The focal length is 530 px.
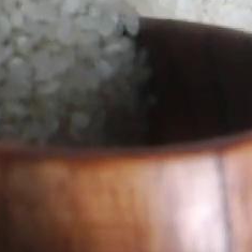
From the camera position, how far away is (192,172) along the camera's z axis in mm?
63

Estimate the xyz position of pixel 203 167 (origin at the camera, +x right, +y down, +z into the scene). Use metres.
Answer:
(0.009, 0.005, 0.063)

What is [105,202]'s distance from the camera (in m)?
0.06

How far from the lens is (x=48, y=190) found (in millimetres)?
60

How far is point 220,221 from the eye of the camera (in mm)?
65

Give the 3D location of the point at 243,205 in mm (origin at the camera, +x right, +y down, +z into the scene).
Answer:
(14, 10, 67)

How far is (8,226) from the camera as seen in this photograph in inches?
2.44

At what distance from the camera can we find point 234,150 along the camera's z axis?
0.212 ft

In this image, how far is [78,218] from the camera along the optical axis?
0.200 feet

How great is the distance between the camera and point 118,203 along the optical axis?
0.06 metres

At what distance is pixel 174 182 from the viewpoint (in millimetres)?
62
